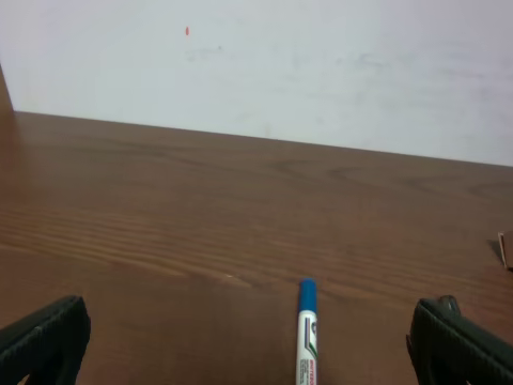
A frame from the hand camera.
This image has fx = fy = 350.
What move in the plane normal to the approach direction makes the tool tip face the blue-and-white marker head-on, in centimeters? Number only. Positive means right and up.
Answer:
(4.4, -14.2)
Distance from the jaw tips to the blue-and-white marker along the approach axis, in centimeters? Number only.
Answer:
10.5
